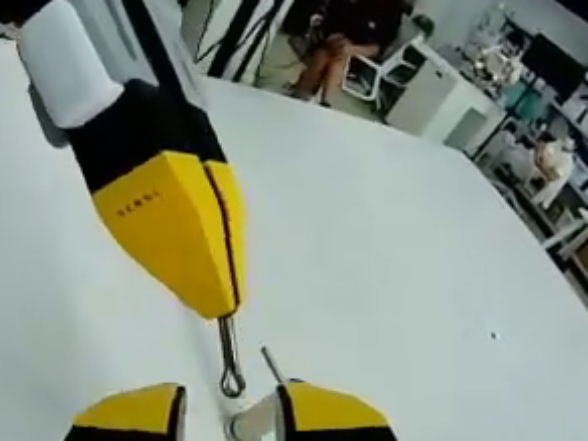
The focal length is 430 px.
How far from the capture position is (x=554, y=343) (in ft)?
2.05

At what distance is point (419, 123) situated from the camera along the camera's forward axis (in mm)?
3343

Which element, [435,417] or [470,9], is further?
[470,9]

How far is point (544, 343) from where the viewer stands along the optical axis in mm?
598

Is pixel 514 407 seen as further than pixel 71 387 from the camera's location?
Yes

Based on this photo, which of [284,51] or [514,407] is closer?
[514,407]

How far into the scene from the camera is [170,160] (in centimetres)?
10.0

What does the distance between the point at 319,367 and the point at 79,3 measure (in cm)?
30.2

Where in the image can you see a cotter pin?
(232, 355)

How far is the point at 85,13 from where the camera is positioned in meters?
0.09

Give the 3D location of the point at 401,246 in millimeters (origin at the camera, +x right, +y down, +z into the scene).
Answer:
(141, 34, 543)

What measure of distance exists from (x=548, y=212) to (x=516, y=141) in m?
1.07

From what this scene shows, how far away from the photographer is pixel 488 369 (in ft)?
1.49

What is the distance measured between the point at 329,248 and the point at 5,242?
312mm

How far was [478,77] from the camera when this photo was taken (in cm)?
409.1

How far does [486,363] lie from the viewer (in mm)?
459

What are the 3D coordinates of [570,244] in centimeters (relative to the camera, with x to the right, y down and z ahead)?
(323.8, 31.4, 416.1)

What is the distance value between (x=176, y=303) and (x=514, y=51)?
4980mm
